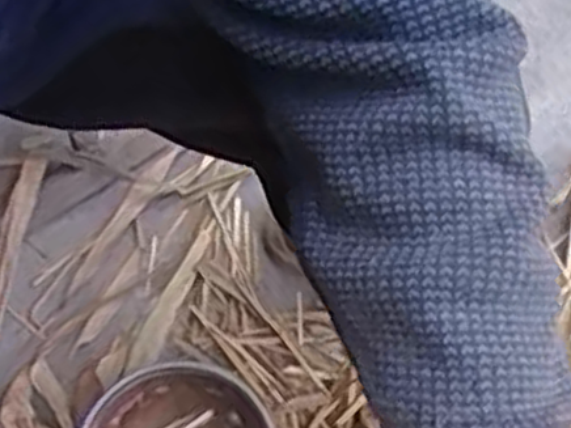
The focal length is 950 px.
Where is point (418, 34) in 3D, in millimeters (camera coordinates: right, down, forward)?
(47, -64, 338)

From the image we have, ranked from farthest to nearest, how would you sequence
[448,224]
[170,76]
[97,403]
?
1. [97,403]
2. [170,76]
3. [448,224]

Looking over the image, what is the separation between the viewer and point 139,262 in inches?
35.42

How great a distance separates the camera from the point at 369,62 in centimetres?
33.9

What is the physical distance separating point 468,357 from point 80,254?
2.080 ft

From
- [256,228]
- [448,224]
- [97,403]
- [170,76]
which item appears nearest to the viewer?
[448,224]

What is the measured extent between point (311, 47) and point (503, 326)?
0.12m

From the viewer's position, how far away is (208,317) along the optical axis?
87.4 cm

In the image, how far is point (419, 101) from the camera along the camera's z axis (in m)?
0.33

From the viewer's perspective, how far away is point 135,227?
91.2 cm

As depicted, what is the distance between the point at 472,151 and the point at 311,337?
0.55 meters

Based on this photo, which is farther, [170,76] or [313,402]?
[313,402]

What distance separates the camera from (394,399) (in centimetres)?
33.3

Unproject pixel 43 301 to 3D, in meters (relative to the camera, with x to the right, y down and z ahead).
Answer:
(-0.224, 0.082, 0.888)

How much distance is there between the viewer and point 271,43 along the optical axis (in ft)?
1.18

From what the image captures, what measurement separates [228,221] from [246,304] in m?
0.08

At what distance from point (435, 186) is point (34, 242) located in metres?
0.64

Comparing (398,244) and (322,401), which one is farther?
(322,401)

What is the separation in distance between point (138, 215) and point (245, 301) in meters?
0.14

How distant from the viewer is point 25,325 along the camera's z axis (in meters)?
0.88

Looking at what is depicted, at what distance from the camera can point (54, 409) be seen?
84.1 centimetres

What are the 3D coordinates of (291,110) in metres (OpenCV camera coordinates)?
(0.002, -0.040, 0.367)
